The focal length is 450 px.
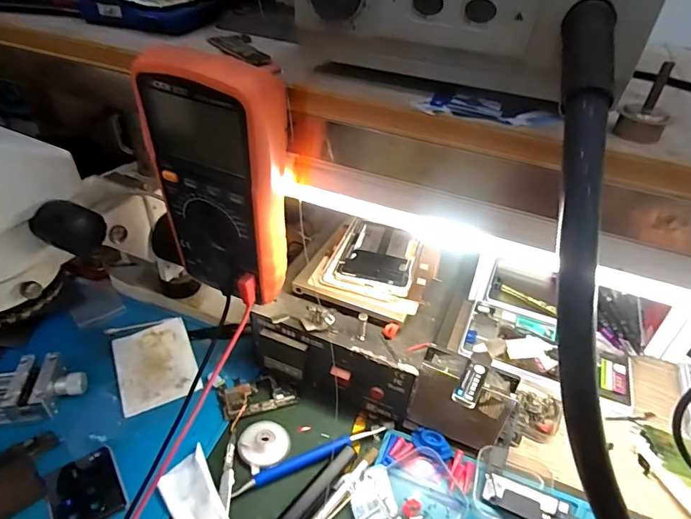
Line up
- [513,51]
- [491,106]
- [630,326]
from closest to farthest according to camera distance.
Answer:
1. [513,51]
2. [491,106]
3. [630,326]

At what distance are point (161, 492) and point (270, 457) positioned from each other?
8.9 cm

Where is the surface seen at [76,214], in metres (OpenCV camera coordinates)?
(-0.174, -0.029, 0.292)

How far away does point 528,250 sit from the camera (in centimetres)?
61.7

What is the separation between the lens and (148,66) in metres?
0.253

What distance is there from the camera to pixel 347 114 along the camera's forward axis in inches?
10.84

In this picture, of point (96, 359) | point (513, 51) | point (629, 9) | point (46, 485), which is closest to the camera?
point (629, 9)

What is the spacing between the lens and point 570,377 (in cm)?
19.9

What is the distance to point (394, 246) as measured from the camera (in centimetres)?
45.5

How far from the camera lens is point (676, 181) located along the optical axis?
0.733 feet

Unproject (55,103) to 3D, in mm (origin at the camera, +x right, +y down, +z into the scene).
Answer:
(-546, -294, 851)

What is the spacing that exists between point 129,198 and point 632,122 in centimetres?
37.2

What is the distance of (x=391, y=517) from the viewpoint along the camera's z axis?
0.358 meters

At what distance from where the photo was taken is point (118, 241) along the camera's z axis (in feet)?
1.275

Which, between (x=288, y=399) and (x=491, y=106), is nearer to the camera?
(x=491, y=106)

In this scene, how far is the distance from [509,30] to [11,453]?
0.481 m

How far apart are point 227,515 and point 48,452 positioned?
16.7cm

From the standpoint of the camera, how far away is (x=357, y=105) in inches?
10.65

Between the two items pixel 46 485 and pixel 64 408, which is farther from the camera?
pixel 64 408

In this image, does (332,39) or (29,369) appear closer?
(332,39)

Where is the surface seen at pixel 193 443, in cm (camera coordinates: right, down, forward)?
(-13.5, 16.3, 40.1)

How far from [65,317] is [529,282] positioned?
56.5cm

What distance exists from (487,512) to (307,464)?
153mm
